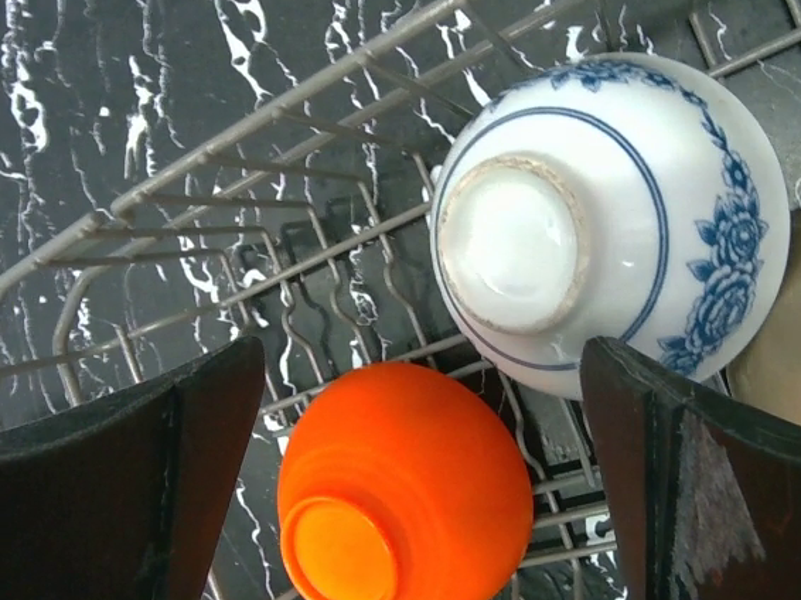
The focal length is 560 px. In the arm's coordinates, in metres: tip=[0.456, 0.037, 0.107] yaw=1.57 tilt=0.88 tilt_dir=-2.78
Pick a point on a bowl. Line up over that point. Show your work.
Bowl: pixel (612, 204)
Spot straight below the gripper: (460, 331)
Error right in the image ≈ 0.048 m
Error up in the image ≈ 0.037 m
Image right, in the arm's axes = (cos(yaw), sin(yaw)) = (cos(1.57), sin(1.57)) = (0.001, 1.000)
Image up, in the arm's axes = (-sin(yaw), cos(yaw)) = (-1.000, 0.001)
Move = error right × image right + error up × image up = 0.048 × (0.001, 1.000) + 0.037 × (-1.000, 0.001) = (-0.037, 0.048) m
New position = tip + move = (0.456, 0.037) + (-0.037, 0.048) = (0.419, 0.085) m
Length of the move = √((-0.037)² + 0.048²) = 0.061 m
Lined up already (within 0.02 m)? 0.061 ≥ 0.02, so no
